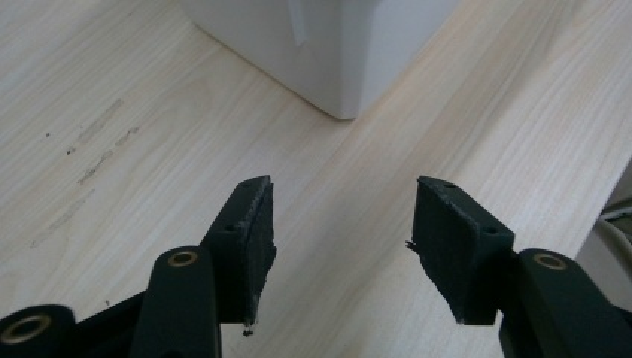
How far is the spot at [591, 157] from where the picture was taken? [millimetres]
It's 194mm away.

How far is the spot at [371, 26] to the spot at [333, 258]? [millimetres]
It comes to 122mm.

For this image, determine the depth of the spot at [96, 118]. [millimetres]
I'd say 224mm.

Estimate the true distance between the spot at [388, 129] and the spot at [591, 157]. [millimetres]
About 123mm.

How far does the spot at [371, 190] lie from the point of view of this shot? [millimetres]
It's about 196mm away.

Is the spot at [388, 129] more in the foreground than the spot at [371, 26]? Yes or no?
No.

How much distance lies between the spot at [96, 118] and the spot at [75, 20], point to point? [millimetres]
Roughly 97mm.

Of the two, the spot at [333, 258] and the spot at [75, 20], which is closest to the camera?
Looks like the spot at [333, 258].

